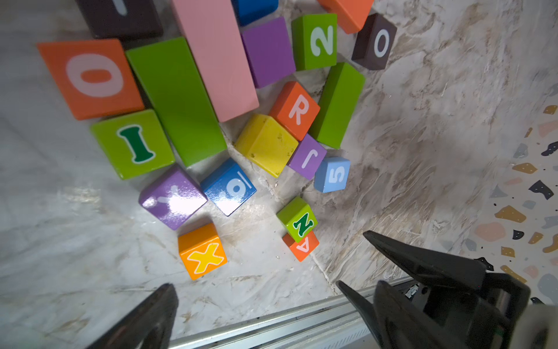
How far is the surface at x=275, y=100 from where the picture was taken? 14.9 cm.
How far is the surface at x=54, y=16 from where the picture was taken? 8.7 cm.
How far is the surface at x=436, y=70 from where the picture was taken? 23.2 cm.
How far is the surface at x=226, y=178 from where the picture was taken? 13.6 cm.
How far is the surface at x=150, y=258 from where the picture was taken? 14.5 cm.
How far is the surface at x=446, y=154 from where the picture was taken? 32.0 cm.
